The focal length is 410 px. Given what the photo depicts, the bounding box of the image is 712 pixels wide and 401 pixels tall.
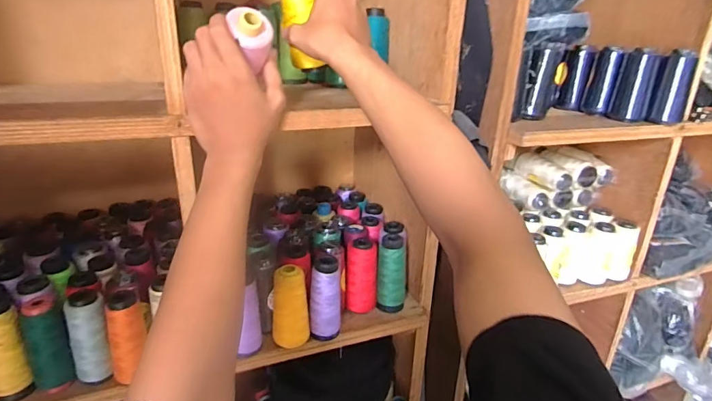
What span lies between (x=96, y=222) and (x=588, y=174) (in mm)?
863

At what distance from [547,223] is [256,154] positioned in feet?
1.90

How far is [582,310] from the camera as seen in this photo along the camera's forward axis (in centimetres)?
89.6

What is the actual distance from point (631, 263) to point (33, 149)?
3.490 ft

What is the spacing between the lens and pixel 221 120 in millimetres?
399

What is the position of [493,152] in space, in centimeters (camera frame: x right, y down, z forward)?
(20.1, -7.1, 61.5)

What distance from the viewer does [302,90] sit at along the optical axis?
1.961ft

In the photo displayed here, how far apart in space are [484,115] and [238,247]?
427 millimetres

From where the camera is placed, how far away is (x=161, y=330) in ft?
0.93

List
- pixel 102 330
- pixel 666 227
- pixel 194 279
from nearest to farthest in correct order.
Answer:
1. pixel 194 279
2. pixel 102 330
3. pixel 666 227

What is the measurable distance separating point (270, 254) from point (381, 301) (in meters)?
0.19

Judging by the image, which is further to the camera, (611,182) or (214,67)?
(611,182)

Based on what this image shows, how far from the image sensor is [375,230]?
27.36 inches

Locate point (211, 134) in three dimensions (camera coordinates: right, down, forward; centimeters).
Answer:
(-14.5, -6.7, 40.6)

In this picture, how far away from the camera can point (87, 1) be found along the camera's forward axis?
2.052 feet

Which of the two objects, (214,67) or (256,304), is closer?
(214,67)

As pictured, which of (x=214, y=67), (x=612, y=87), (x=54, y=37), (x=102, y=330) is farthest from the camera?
(x=612, y=87)

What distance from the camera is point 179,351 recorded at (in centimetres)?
27.4

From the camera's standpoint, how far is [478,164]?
0.33 m

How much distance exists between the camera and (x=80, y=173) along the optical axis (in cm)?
70.7

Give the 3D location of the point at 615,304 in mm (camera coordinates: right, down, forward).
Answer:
(513, 206, 846)

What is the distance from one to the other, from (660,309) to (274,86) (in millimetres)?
1031

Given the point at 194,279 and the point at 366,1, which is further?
the point at 366,1
